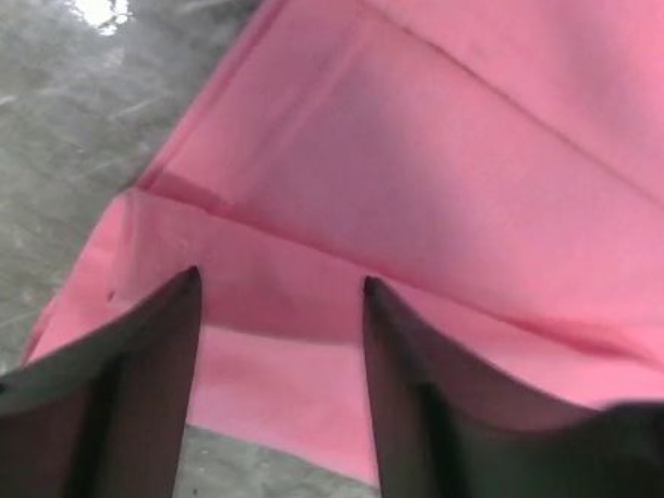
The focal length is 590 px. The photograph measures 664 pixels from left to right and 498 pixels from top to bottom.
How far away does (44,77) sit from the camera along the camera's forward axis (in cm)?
14.3

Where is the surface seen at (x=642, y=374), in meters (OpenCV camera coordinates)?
(0.117, 0.047, 0.229)

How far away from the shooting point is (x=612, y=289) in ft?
0.68

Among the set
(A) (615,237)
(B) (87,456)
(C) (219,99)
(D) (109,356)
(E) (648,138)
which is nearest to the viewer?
(B) (87,456)

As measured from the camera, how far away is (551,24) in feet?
0.49

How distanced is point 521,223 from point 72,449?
154 millimetres

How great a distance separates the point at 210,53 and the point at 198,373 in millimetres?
107

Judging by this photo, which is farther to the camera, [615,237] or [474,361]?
[615,237]

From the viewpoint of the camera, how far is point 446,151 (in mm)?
169

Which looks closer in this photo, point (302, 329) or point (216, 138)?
point (216, 138)

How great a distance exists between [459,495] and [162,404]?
6.1cm

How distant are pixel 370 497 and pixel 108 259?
0.541ft

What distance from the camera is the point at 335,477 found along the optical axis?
25.3 cm

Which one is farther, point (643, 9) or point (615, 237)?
point (615, 237)

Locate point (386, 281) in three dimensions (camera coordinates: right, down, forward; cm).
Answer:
(1.7, 1.0, 19.1)

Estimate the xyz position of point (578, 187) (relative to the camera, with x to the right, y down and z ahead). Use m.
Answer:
(0.075, -0.019, 0.182)

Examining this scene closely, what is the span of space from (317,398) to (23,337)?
10.3 centimetres

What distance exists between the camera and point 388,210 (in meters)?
0.18

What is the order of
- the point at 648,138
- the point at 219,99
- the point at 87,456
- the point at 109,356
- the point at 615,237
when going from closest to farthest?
1. the point at 87,456
2. the point at 109,356
3. the point at 219,99
4. the point at 648,138
5. the point at 615,237

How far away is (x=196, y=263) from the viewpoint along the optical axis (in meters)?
0.17

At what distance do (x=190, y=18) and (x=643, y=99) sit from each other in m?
0.13

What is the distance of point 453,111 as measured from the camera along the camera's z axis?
162mm

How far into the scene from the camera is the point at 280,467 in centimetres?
24.4
